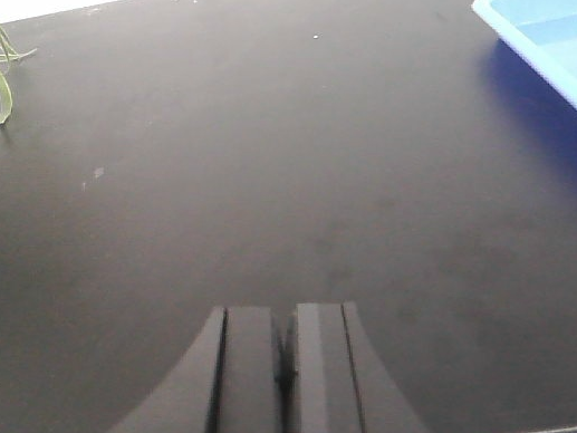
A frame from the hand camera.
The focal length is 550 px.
In this image, the depth of the spot at pixel (489, 210) is roughly 31.6 centimetres.
The distance separating the spot at pixel (103, 430) and the spot at pixel (375, 222) is roughly 18.0 centimetres.
The camera is separated from the spot at pixel (19, 100) by 57.2 centimetres.
Ranking the spot at pixel (103, 430) and the spot at pixel (327, 167) by depth, the farther comes out as the spot at pixel (327, 167).
